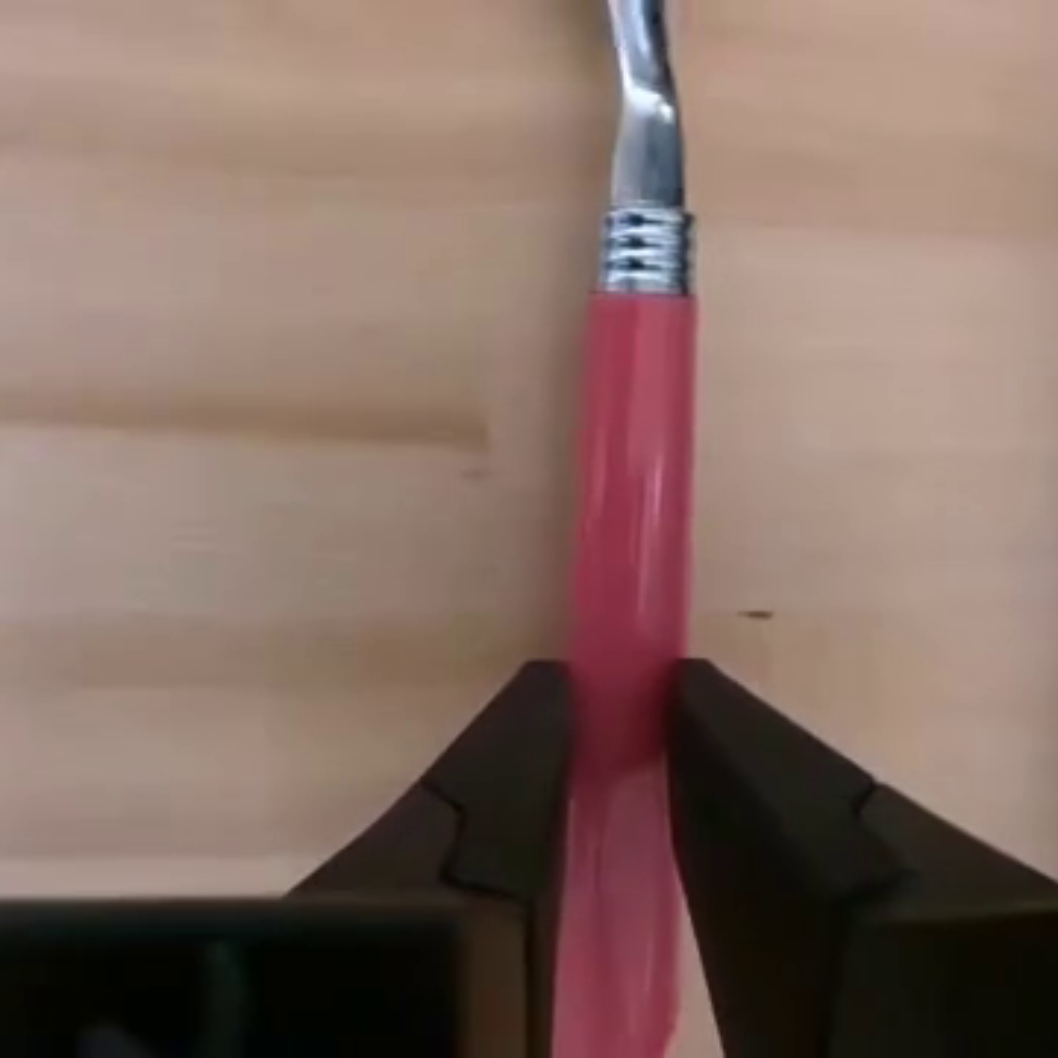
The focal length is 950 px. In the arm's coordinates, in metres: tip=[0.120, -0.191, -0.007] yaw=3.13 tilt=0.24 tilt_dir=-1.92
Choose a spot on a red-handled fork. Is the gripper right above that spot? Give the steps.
Red-handled fork: at (633, 442)
Going straight down, the gripper lands at: (631, 697)
Gap right in the picture: about -0.001 m
Gap up in the picture: about 0.029 m
Picture right, in the arm's axes = (cos(yaw), sin(yaw)) = (cos(3.13), sin(3.13)) = (-1.000, 0.012)
Picture up, in the arm's axes = (-sin(yaw), cos(yaw)) = (-0.012, -1.000)
Move = gap right * picture right + gap up * picture up = -0.001 * (-1.000, 0.012) + 0.029 * (-0.012, -1.000) = (0.001, -0.029) m
New position = tip + move = (0.120, -0.191) + (0.001, -0.029) = (0.121, -0.220) m
Distance to move = sqrt(0.001^2 + (-0.029)^2) = 0.029 m
Lined up (within 0.02 m)? 0.029 >= 0.02, so no
